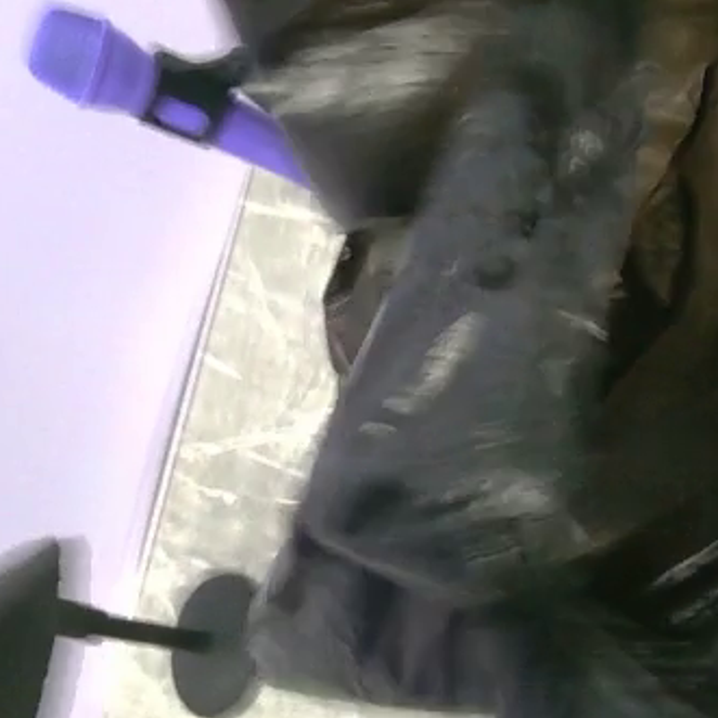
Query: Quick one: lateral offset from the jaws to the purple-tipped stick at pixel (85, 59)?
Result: Left 119 millimeters.
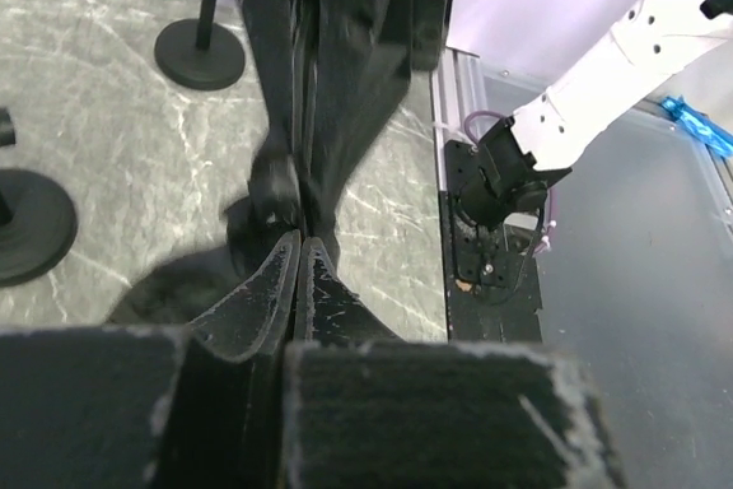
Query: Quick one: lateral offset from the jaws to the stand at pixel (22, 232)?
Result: Left 262 millimeters.
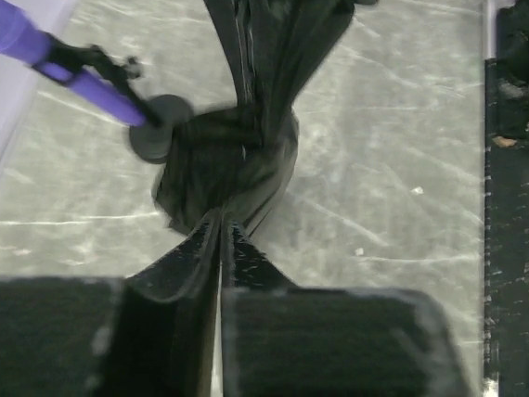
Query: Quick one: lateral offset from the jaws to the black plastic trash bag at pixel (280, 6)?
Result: Right 21 millimeters.
